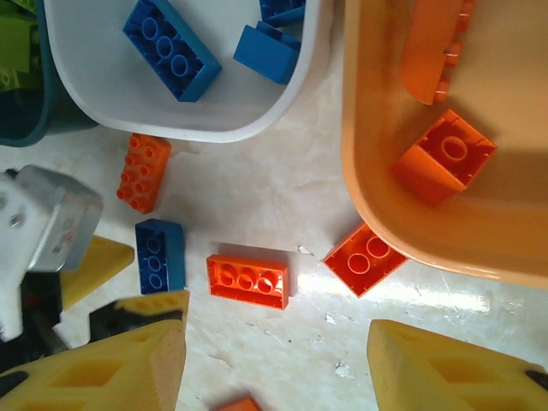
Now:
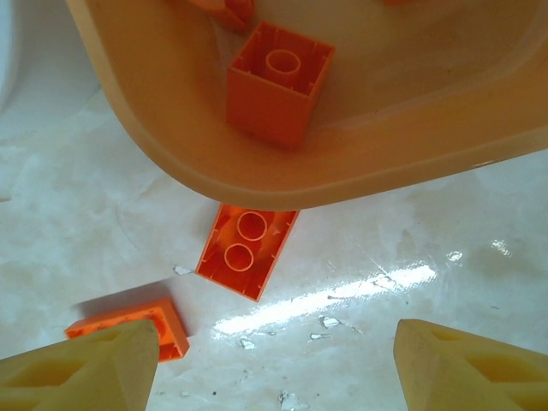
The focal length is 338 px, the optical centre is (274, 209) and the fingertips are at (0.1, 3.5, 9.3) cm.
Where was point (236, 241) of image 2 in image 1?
[361, 252]
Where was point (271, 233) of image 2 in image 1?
[389, 257]
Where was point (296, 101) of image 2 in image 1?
[454, 185]
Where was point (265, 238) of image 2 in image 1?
[383, 258]
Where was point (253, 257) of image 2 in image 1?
[369, 267]
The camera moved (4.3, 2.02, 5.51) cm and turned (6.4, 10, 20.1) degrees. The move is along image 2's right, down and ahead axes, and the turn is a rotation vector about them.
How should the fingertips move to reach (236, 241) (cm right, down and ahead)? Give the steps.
In image 1: (361, 252)
Lens distortion: small
Corrected for the turn = (361, 252) rotated by (-6.4, -10, -20.1) degrees = (318, 266)
Shift in x = 318 − 236 = 82 px
Pixels from centre = 318 − 274 = 44 px
Depth = (focal length × move right − pixels from centre × move ahead) ÷ shift = (338 × 4.3 − 44 × 5.51) ÷ 82 = (1453.4 − 242.44) ÷ 82 = 1210.96 ÷ 82 = 14.8 cm
Right of the camera = (x − centre x) × depth ÷ focal length = (236 − 274) × 14.8 ÷ 338 = -1.7 cm
Down from the camera = (y − centre y) × depth ÷ focal length = (241 − 209) × 14.8 ÷ 338 = 1.4 cm
Offset = (right, down, depth) − fingertips = (-1.7, 1.4, 14.8) − (0.1, 3.5, 9.3) = (-1.8, -2.1, 5.5) cm
If I closed now, would that point be between the fingertips? no
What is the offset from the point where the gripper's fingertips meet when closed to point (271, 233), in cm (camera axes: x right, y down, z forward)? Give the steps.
In image 1: (389, 257)
Lens distortion: small
Corrected for the turn = (389, 257) rotated by (-6.4, -10, -20.1) degrees = (344, 261)
Shift in x = 344 − 271 = 73 px
Pixels from centre = 344 − 274 = 70 px
Depth = (focal length × move right − pixels from centre × move ahead) ÷ shift = (338 × 4.3 − 70 × 5.51) ÷ 73 = (1453.4 − 385.7) ÷ 73 = 1067.7 ÷ 73 = 14.6 cm
Right of the camera = (x − centre x) × depth ÷ focal length = (271 − 274) × 14.6 ÷ 338 = -0.1 cm
Down from the camera = (y − centre y) × depth ÷ focal length = (233 − 209) × 14.6 ÷ 338 = 1.0 cm
Offset = (right, down, depth) − fingertips = (-0.1, 1.0, 14.6) − (0.1, 3.5, 9.3) = (-0.2, -2.5, 5.3) cm
If I closed now, would that point be between the fingertips? no
